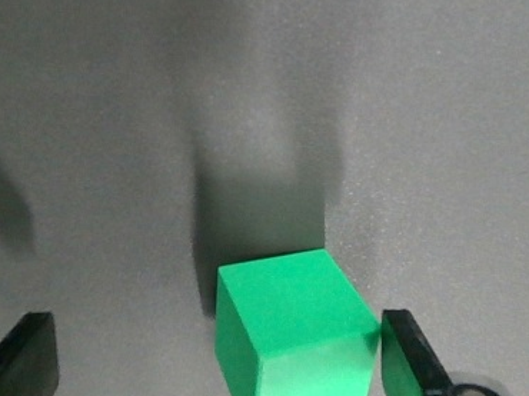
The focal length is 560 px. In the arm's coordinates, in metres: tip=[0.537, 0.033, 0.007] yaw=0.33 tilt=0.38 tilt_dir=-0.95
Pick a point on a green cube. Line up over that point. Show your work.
Green cube: at (292, 345)
Going straight down, the gripper lands at: (219, 347)
Offset right in the image ~ 0.017 m
Offset up in the image ~ 0.023 m
Image right, in the arm's axes = (cos(yaw), sin(yaw)) = (cos(0.33), sin(0.33)) = (0.946, 0.324)
Image up, in the arm's axes = (-sin(yaw), cos(yaw)) = (-0.324, 0.946)
Move = offset right * image right + offset up * image up = 0.017 * (0.946, 0.324) + 0.023 * (-0.324, 0.946) = (0.009, 0.027) m
New position = tip + move = (0.537, 0.033) + (0.009, 0.027) = (0.546, 0.060) m
Length of the move = sqrt(0.009**2 + 0.027**2) = 0.028 m
Lined up before moving (within 0.02 m)? 0.028 >= 0.02, so no
